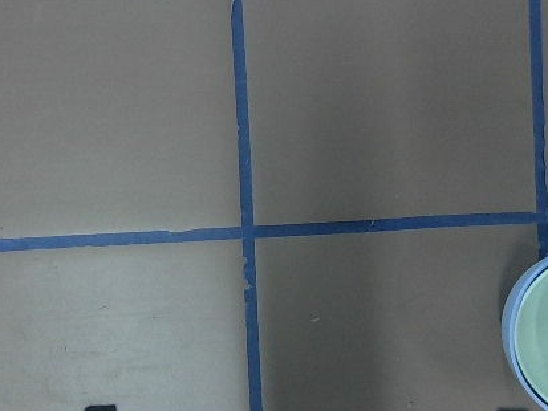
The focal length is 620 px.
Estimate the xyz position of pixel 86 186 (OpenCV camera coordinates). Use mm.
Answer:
(-152, -16, 493)

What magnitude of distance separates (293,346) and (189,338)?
0.086 meters

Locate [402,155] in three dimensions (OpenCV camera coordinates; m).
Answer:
(0.105, -0.041, 0.510)

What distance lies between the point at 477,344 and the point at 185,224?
0.853 feet

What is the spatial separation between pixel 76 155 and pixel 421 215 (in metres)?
0.286

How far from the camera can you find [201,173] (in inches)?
19.66

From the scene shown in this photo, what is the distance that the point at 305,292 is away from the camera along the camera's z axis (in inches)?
19.88

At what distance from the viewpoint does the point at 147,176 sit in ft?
1.629

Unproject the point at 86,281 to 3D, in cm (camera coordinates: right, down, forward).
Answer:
(-15.2, 6.2, 49.3)

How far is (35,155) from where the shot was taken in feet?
1.610

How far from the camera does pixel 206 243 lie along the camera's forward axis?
50.0cm

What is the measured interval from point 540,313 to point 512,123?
0.505ft

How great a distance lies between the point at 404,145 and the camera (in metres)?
0.510

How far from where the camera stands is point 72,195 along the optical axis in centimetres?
49.3

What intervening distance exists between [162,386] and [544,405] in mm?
293

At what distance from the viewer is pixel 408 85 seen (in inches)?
20.07

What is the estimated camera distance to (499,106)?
1.689 ft

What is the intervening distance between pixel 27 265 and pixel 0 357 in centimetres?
7.8
